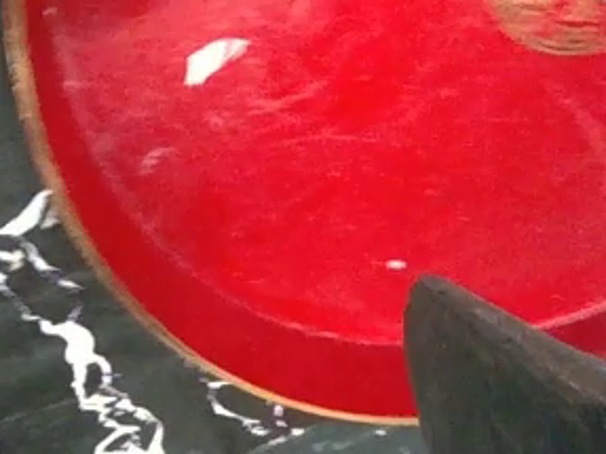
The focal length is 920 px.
How far is the spot at (197,58) from where the picture was taken? Answer in inches.
Roughly 8.6 inches

Is the spot at (539,36) farther from the camera than the spot at (121,423), or is it the other way around?
The spot at (121,423)

quick check: the spot at (533,129) or the spot at (62,77) closer to cam?
The spot at (62,77)

Say whether the spot at (360,144) is located less than 20 inches from the camera that shot this. Reply YES or NO.
YES

Depth of the spot at (53,309) from the viewer? Answer in inches.
Roughly 10.4 inches

Based on this photo, what's the distance between the spot at (121,423) and the spot at (62,77)? Answer in inches.
Roughly 5.5 inches

